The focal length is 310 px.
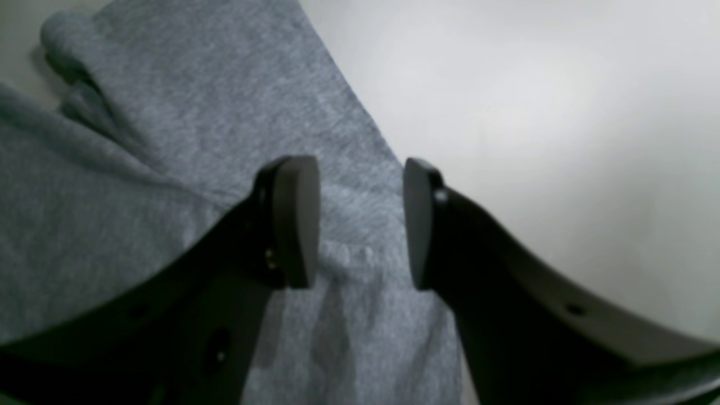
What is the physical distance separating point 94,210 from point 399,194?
0.207m

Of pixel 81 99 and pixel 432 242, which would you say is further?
pixel 81 99

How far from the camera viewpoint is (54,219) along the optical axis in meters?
0.198

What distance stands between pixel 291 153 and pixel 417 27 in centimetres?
13.8

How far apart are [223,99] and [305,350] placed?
183mm

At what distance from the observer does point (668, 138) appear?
25.2 centimetres

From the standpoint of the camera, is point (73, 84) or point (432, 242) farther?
point (73, 84)

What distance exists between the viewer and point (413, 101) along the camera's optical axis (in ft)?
0.764

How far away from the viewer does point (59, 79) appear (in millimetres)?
206

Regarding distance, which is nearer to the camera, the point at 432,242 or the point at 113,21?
the point at 432,242

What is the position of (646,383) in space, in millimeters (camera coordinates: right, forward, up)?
(38, 40, -24)

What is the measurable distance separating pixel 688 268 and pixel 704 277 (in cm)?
1.6

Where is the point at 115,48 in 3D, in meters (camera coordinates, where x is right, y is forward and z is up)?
(-0.168, 0.210, 0.106)

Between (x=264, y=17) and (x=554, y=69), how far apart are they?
0.229 m

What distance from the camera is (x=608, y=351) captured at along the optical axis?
4.3cm

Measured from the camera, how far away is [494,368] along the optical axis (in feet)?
0.228

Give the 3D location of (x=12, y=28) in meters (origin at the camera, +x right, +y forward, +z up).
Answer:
(-0.235, 0.202, 0.118)

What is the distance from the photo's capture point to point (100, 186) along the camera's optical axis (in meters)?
0.204

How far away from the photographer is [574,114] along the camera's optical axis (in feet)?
0.806

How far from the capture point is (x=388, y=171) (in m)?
0.229

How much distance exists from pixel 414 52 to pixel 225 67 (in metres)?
0.141
